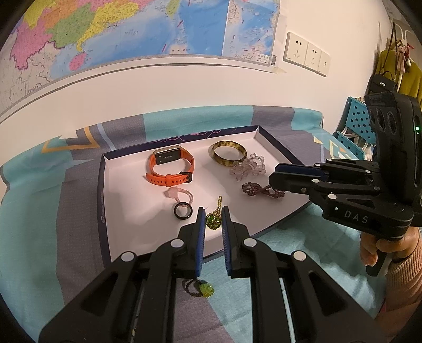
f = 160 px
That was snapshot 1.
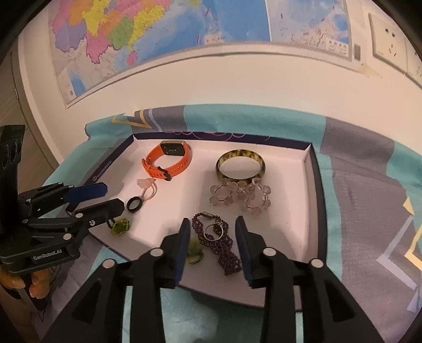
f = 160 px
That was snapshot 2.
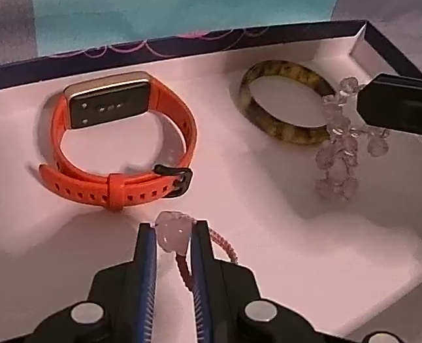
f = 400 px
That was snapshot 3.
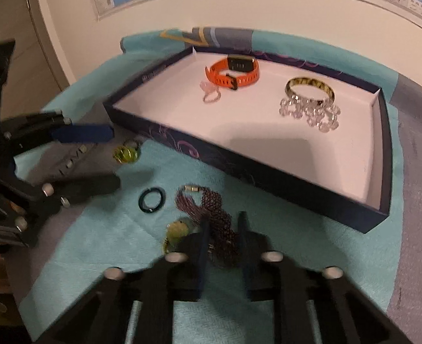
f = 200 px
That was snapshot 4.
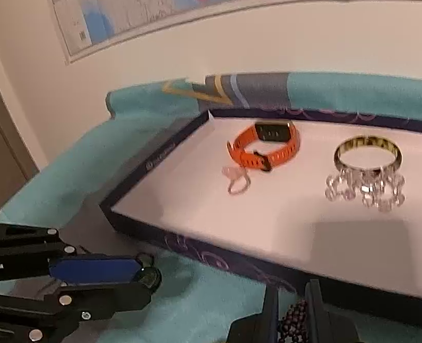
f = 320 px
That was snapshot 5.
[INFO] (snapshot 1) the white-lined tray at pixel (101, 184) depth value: 6.9 inches
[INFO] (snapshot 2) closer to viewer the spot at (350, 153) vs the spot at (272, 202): The spot at (272, 202)
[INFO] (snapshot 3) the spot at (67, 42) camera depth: 9.6 inches
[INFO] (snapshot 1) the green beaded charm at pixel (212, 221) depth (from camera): 5.0 inches
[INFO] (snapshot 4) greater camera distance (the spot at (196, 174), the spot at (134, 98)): The spot at (134, 98)
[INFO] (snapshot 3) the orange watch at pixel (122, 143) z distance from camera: 7.4 inches
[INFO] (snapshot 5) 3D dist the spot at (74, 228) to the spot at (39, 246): 6.3 inches
